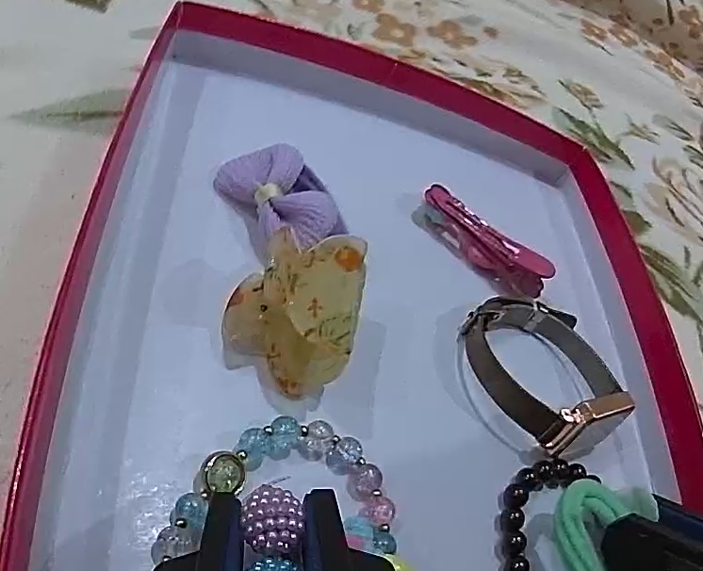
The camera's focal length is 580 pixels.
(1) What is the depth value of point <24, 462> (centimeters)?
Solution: 9.4 centimeters
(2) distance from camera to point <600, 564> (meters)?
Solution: 0.145 meters
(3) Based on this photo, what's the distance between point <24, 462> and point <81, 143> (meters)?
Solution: 0.134 meters
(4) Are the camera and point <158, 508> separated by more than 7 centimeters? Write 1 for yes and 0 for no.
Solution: 1
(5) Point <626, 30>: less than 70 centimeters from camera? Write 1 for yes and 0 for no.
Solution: 1
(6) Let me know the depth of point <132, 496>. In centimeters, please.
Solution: 12.2 centimeters
